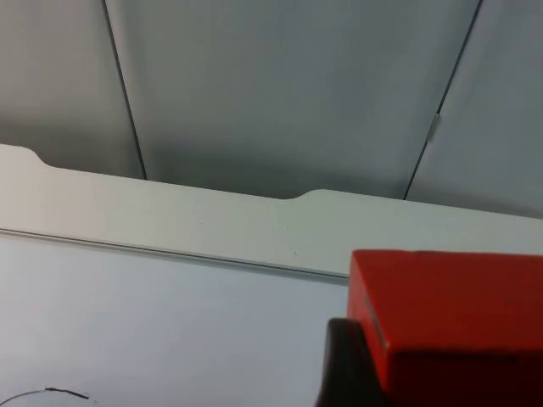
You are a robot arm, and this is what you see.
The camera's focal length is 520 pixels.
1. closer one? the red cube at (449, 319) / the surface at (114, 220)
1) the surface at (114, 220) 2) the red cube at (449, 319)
2
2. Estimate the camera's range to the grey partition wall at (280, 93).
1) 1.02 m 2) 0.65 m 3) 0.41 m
2
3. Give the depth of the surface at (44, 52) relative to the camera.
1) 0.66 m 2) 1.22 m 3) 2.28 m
1
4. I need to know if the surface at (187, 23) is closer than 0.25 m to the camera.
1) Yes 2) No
2
